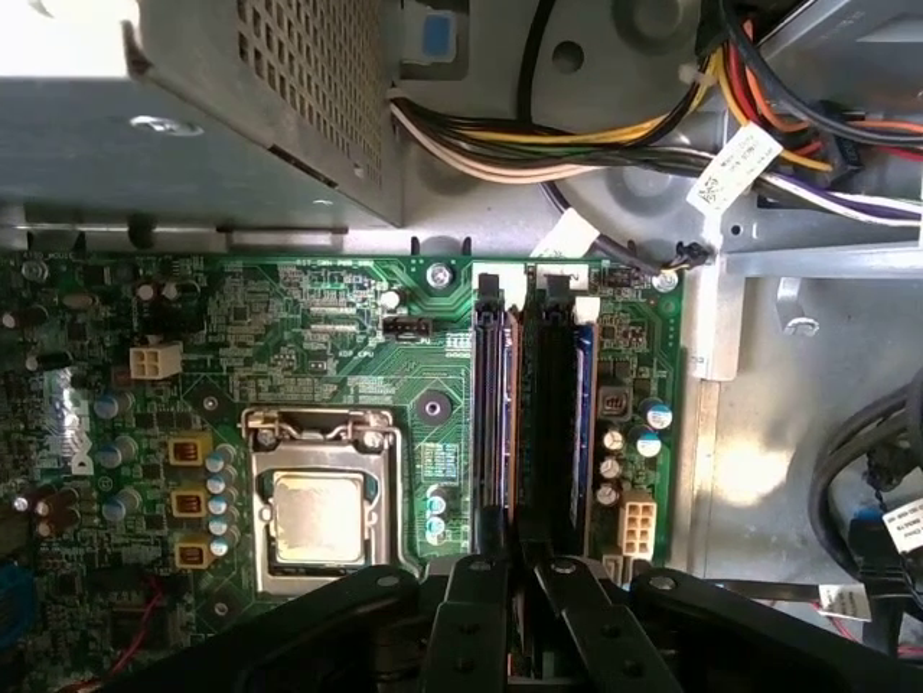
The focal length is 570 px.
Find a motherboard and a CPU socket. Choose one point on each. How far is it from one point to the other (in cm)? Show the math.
Motherboard: pixel (235, 432), depth: about 19.2 cm
CPU socket: pixel (325, 465), depth: about 18.8 cm
Difference across the image: about 3.3 cm
Depth difference = 19.2 - 18.8 = 0.4 cm
Total distance = sqrt(difference across the image^2 + depth difference^2) = sqrt(3.3^2 + 0.4^2) = 3.3 cm
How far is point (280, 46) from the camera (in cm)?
7.1
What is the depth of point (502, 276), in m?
0.17
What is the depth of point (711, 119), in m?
0.18
